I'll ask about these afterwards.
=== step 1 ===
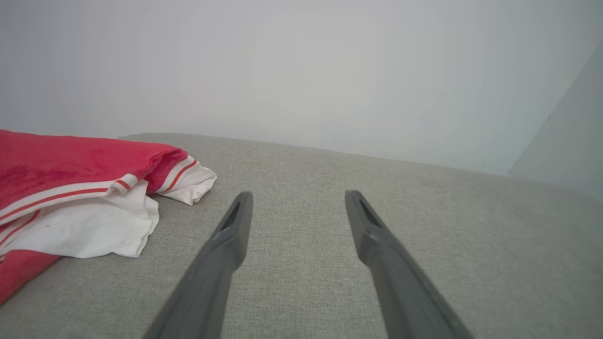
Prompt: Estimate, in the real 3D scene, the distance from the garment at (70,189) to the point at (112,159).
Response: That's roughly 4.2 centimetres.

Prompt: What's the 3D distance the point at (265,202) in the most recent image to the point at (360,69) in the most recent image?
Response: That's roughly 39.2 centimetres.

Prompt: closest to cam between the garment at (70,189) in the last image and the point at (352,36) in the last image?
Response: Should be the garment at (70,189) in the last image.

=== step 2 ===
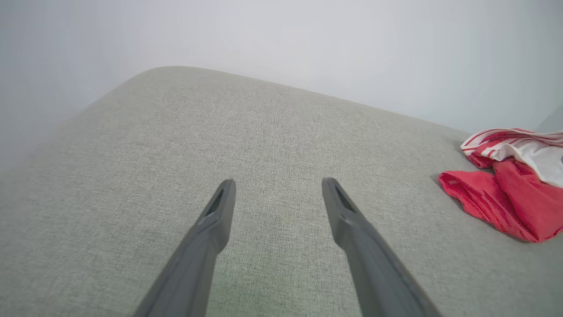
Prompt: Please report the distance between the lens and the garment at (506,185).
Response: Estimated at 26.3 centimetres.

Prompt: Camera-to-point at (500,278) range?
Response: Close to 19.6 centimetres.

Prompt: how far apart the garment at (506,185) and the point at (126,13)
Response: About 81.3 centimetres apart.

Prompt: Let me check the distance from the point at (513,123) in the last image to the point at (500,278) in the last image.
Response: 64.1 centimetres or so.

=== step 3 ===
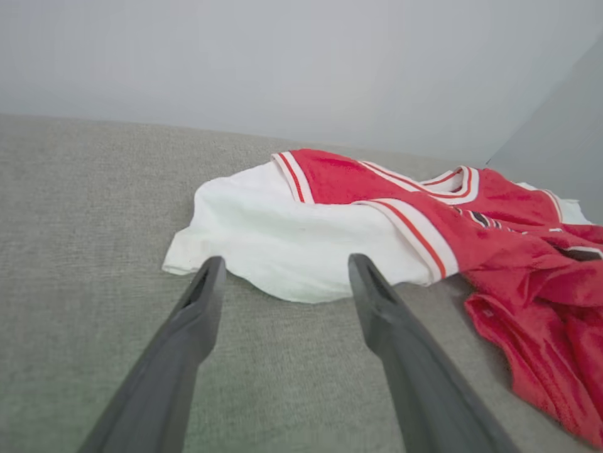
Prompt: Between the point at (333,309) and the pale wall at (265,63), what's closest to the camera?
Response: The point at (333,309), it seems.

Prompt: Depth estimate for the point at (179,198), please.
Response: The camera is 23.0 centimetres from the point at (179,198).

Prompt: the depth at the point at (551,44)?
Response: The depth is 43.4 centimetres.

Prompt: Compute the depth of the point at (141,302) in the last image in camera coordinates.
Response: Its depth is about 17.0 centimetres.

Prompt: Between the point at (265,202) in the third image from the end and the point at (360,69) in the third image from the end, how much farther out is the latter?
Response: The gap is 23.1 centimetres.

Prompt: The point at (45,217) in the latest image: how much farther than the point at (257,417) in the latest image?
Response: The gap is 4.4 centimetres.

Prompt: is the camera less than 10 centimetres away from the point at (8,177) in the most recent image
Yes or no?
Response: no

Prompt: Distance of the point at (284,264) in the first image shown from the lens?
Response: Maybe 22.7 centimetres.

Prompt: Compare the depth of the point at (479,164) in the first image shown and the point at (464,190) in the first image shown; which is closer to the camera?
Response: I'd say the point at (464,190) in the first image shown.

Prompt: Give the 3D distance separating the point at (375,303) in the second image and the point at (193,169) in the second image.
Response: It's about 20.4 centimetres.

